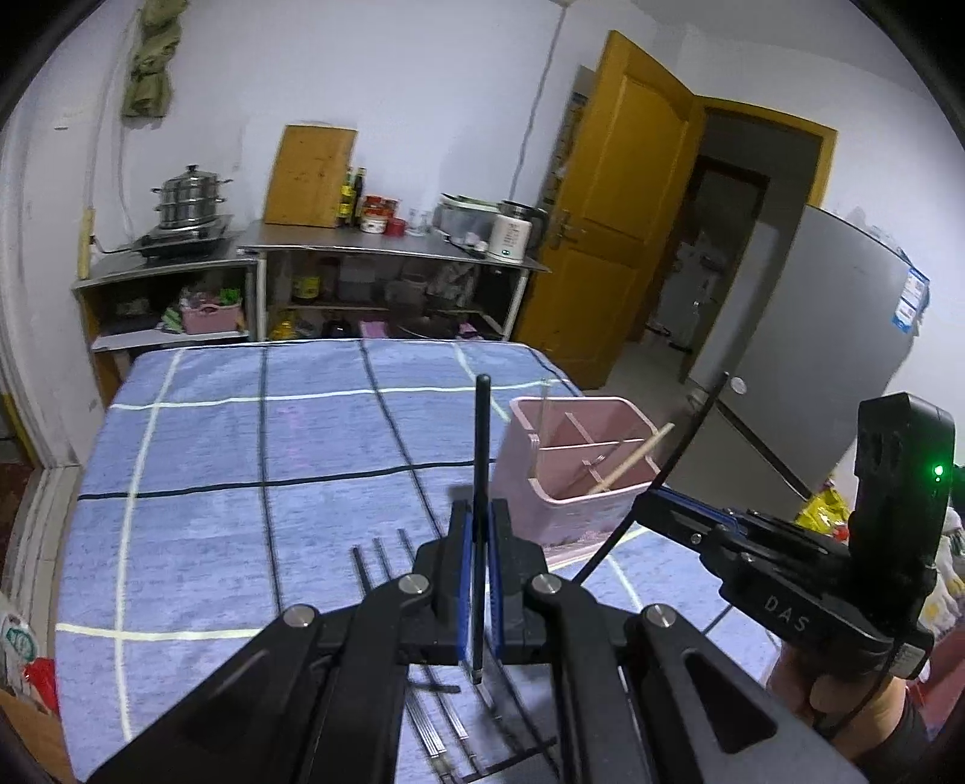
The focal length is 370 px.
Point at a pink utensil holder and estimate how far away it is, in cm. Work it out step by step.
Location: (571, 423)
Edges: (573, 397), (574, 540)
Size in the image = √((574 - 573)² + (540 - 397)²) = 143 px
Real size ≈ 13.9 cm
Distance from the camera = focal length × real size / size in the image = 370 × 13.9 / 143 = 36.0 cm
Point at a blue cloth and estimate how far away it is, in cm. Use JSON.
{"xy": [196, 469], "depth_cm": 31.5}
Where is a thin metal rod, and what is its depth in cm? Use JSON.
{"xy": [621, 529], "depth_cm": 18.3}
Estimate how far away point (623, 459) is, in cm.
36.3
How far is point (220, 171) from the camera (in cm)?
98.6
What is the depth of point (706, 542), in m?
0.133
